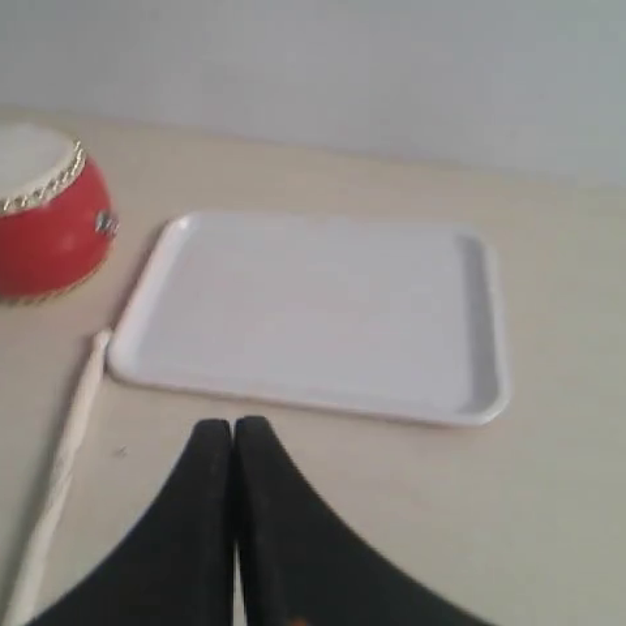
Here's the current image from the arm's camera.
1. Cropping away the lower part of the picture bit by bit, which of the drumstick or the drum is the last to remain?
The drum.
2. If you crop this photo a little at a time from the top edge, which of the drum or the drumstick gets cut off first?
The drum.
